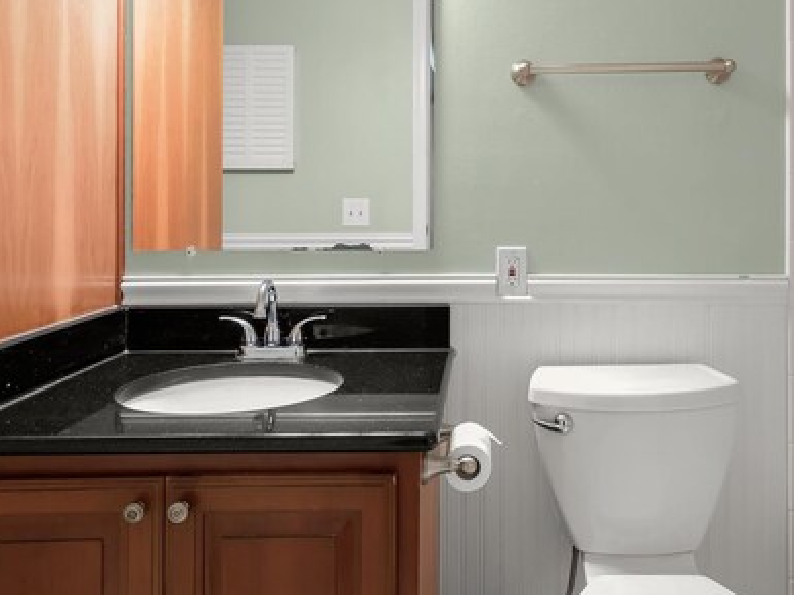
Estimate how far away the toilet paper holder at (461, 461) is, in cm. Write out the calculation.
Edges: (422, 464), (482, 463)
Physical size ~ 9.4 cm
Size in the image = sqrt((482 - 422)**2 + (464 - 463)**2) = 60 px
Focal length ~ 800 px
Distance = focal length * physical size / size in the image = 800 * 9.4 / 60 = 125.3 cm
